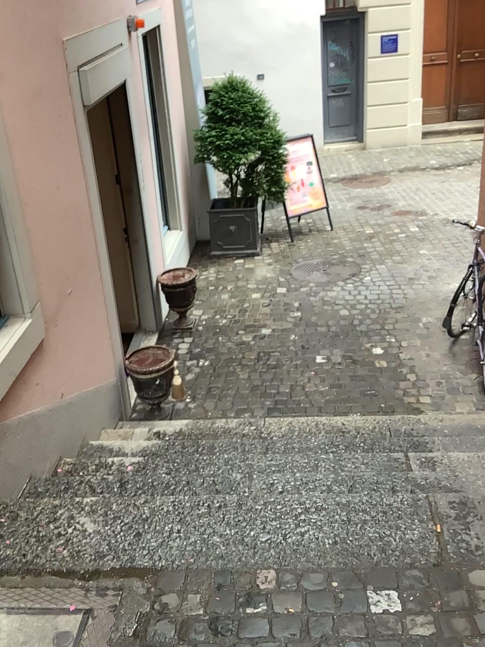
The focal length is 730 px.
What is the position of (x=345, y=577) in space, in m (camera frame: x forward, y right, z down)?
(2.50, 0.34, 0.84)

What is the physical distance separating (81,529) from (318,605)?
95 centimetres

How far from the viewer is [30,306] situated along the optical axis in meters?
3.41

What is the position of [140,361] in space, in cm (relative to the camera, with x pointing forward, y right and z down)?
(497, -69, 26)

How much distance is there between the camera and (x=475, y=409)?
4.58 m

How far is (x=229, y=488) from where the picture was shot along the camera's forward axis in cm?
324

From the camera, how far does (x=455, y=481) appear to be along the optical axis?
10.0 ft

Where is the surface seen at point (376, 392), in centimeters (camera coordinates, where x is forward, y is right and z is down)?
(490, 89, 46)

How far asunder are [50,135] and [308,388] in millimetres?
2405

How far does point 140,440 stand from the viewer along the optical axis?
4162mm

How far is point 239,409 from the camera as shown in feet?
15.7

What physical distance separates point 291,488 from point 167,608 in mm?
882

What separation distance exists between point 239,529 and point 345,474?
0.71m

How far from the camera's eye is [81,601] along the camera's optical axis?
2.51 m

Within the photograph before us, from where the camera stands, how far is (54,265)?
377cm

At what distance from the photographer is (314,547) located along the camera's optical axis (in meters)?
2.64
